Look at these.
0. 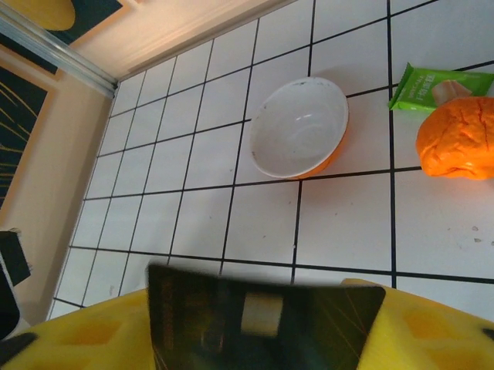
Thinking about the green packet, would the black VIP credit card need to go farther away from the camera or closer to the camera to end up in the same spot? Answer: Farther
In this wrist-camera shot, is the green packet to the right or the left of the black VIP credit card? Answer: Right
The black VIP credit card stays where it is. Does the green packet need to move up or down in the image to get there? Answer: Down
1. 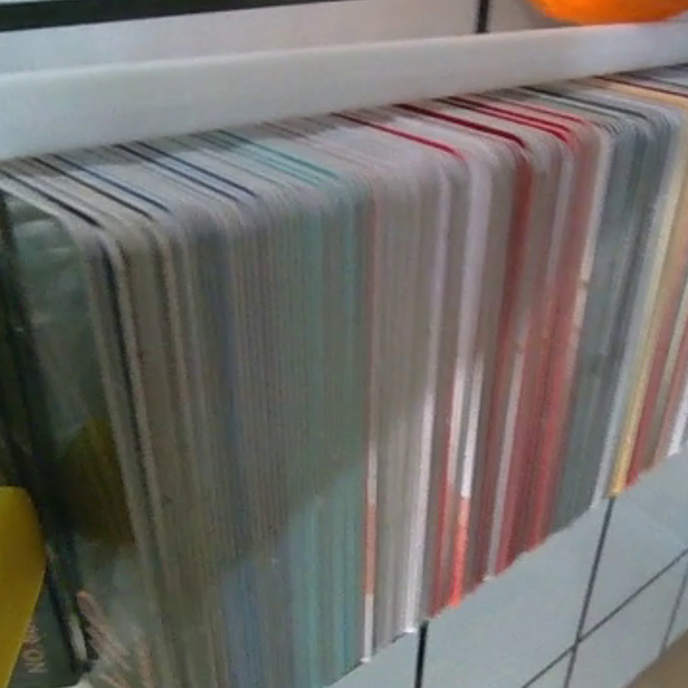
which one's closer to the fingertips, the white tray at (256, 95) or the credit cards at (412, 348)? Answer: The credit cards
